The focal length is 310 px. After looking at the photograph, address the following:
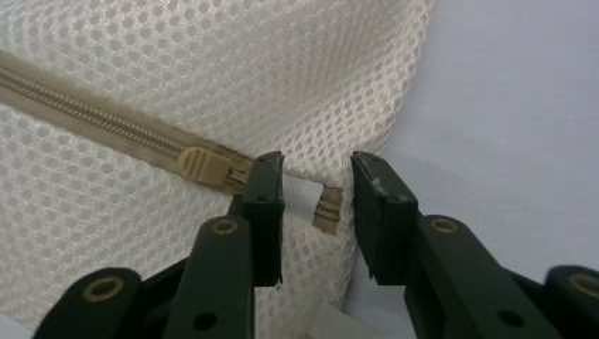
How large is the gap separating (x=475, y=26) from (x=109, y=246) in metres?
0.154

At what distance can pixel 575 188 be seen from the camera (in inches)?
4.09

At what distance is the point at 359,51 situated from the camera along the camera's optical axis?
0.100 m

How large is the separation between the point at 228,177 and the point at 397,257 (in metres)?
0.056

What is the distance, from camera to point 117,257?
0.314 ft

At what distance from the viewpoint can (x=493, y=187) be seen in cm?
10.7

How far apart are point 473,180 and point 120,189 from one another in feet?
0.388

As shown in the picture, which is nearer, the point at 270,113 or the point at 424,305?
the point at 424,305

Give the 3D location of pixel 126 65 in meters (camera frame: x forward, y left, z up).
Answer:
(0.110, 0.062, 0.037)

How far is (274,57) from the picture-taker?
0.356 feet

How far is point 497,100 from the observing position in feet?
0.370

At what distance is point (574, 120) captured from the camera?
0.108 m

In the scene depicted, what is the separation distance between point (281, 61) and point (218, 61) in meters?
0.022

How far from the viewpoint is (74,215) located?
94mm

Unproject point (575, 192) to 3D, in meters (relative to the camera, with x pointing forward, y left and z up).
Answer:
(0.104, -0.094, -0.008)

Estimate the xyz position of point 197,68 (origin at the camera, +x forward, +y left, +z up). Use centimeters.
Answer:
(10.8, 3.6, 3.6)

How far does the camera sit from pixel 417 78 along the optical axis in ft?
0.369

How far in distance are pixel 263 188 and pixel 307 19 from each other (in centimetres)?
6.7

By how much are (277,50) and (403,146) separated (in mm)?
57

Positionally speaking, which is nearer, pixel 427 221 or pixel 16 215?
pixel 427 221
